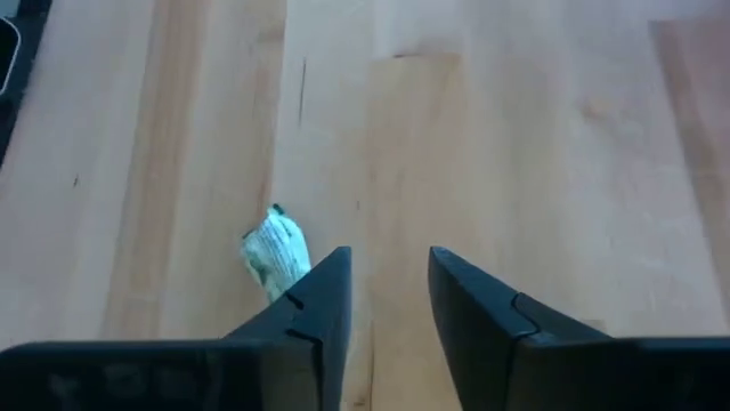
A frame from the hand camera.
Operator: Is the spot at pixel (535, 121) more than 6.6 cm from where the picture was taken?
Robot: Yes
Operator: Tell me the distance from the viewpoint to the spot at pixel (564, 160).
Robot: ~15.8 cm
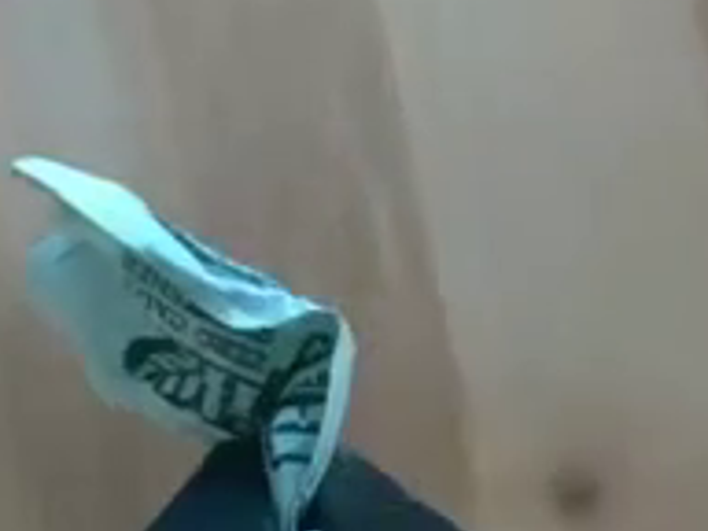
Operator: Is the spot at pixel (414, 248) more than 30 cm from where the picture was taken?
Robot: No
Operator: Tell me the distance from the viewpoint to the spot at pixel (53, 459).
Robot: ~11.5 cm
